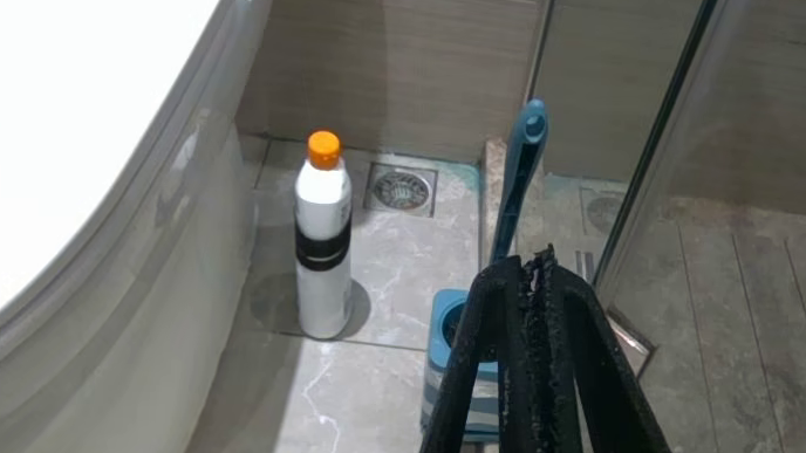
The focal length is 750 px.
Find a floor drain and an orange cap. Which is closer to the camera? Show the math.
Floor drain: at (401, 186), depth ≈ 112.1 cm
Orange cap: at (323, 145), depth ≈ 77.0 cm
Compare the depths: 77.0 < 112.1
Answer: orange cap
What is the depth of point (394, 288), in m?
1.009
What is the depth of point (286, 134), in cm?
113.4
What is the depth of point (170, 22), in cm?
58.3
